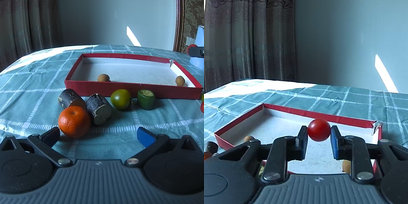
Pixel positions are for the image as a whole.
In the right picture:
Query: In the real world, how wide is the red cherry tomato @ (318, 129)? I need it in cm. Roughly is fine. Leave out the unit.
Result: 2
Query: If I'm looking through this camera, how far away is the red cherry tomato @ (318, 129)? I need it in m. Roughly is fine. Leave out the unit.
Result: 0.12
